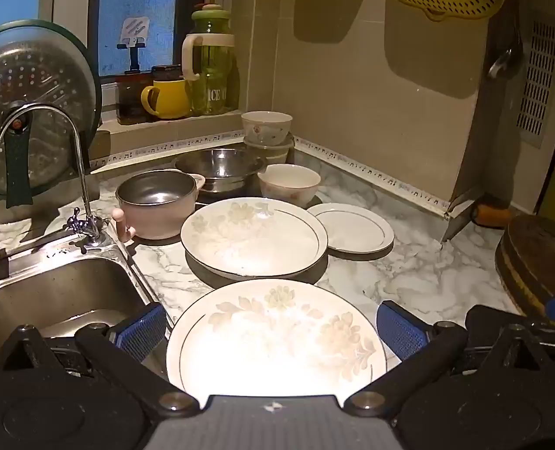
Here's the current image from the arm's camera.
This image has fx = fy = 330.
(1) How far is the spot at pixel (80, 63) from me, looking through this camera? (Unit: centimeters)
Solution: 44.4 cm
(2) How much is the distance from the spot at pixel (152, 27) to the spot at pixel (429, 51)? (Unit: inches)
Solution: 23.3 in
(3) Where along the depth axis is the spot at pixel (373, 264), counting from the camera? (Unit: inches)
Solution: 19.0 in
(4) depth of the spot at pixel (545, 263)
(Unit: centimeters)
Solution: 39.9 cm
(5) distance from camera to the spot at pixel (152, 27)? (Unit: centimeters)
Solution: 61.3 cm
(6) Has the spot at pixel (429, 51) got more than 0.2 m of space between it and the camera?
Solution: yes
